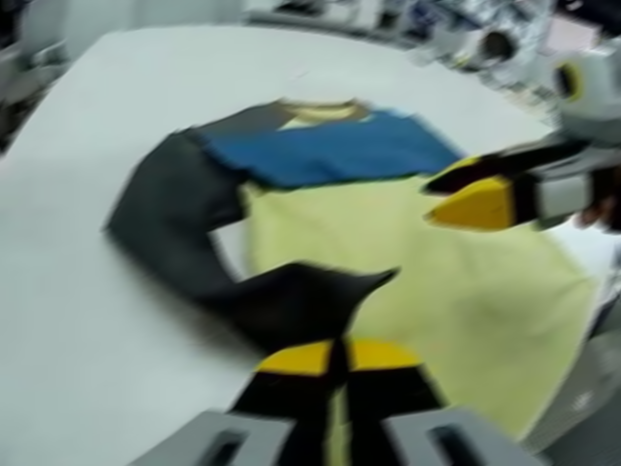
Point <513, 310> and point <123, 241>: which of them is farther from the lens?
point <513, 310>
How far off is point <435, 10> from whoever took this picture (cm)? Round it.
268 cm
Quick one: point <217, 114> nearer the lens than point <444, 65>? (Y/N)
Y
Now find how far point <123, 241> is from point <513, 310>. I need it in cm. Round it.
31 cm
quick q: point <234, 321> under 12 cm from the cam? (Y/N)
N
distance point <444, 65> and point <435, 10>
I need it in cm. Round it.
263 cm
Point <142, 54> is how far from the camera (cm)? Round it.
48 cm
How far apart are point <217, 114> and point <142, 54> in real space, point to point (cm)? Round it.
38 cm
